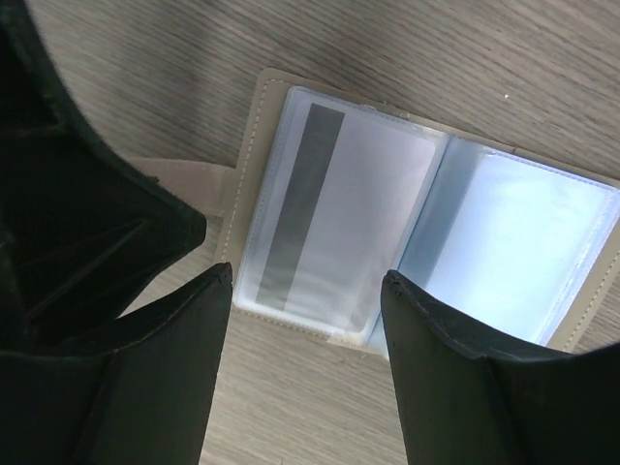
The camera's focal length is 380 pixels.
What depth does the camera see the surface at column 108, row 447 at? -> 65 millimeters
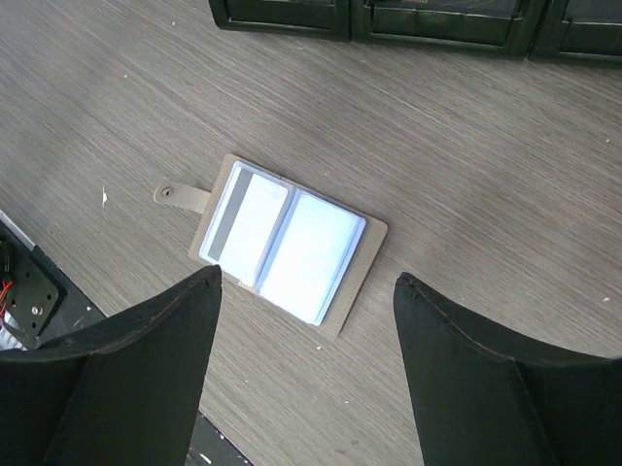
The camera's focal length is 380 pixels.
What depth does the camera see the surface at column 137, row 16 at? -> 379 millimeters
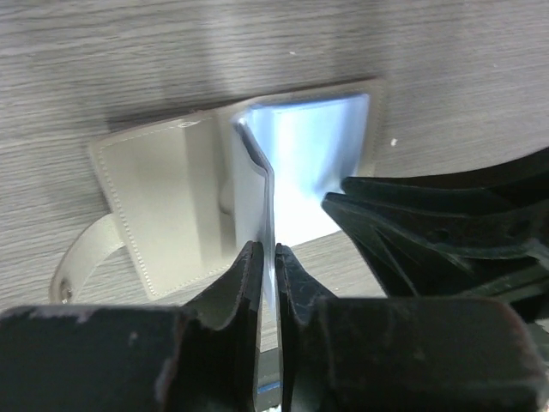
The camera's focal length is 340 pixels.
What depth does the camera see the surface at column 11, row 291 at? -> 186 millimeters
